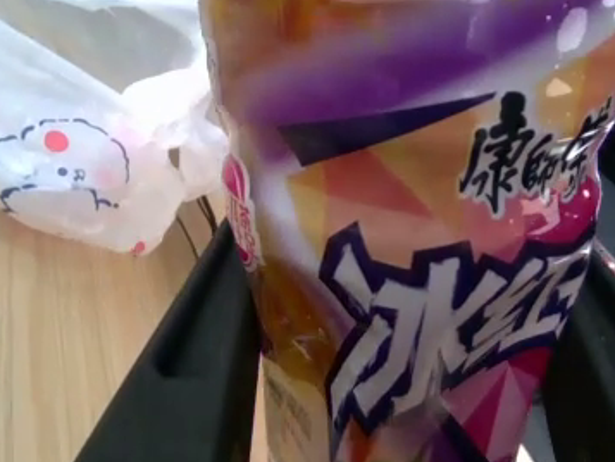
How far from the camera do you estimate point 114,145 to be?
34.2 cm

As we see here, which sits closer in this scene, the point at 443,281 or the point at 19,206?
the point at 443,281

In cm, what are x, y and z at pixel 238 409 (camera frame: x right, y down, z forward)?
(-1.0, 2.7, 8.5)

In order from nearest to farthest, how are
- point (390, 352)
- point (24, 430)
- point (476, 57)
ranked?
point (476, 57) < point (390, 352) < point (24, 430)

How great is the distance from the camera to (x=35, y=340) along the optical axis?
300 millimetres

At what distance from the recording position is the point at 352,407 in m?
0.086

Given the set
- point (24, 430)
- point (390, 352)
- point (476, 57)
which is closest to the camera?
point (476, 57)

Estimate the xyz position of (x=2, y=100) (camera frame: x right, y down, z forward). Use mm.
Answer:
(-161, -69, 310)

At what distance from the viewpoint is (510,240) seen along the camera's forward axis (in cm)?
7.2

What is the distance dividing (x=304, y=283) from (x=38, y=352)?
0.263m

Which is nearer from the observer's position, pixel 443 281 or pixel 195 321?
pixel 443 281

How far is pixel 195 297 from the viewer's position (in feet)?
0.317

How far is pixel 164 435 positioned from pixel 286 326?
0.077 feet

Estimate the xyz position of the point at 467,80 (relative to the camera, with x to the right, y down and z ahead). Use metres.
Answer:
(0.018, -0.017, 0.060)

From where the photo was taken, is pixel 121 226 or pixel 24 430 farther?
pixel 121 226

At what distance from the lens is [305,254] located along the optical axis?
0.076 m

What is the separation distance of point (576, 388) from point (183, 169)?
36.7 cm

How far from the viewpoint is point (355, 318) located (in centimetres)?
7.8

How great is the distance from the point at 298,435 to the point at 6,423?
0.205 m

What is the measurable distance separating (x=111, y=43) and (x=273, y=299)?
1.533 ft

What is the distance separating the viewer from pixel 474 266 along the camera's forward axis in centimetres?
7.3

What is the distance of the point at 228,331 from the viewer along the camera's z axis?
0.090 meters

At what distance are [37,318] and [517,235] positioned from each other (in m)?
0.298
